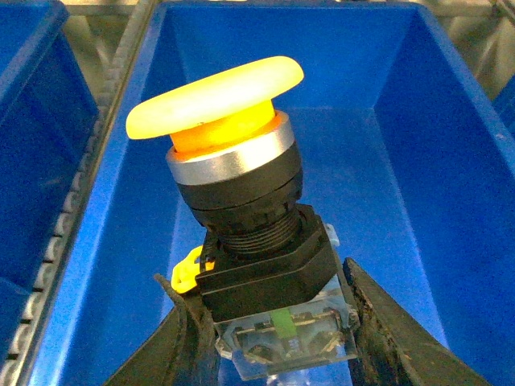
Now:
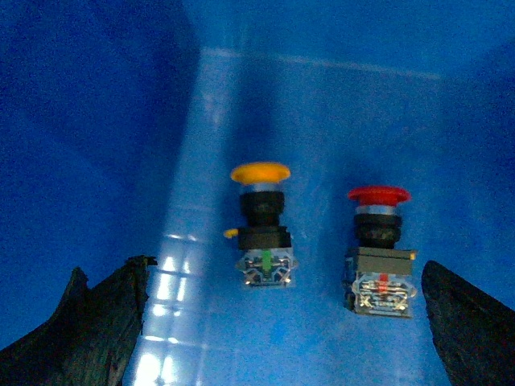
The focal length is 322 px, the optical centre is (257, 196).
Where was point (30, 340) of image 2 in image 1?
on the gripper
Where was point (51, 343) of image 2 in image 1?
on the gripper
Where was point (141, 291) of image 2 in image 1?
on the gripper
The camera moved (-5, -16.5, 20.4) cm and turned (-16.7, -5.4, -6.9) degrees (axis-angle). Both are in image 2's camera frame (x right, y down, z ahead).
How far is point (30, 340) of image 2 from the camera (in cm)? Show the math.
In image 1: it moves with the camera, so can't triangulate
Estimated depth ≈ 6.5 cm
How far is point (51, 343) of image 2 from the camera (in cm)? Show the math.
In image 1: it moves with the camera, so can't triangulate
Estimated depth ≈ 6.4 cm
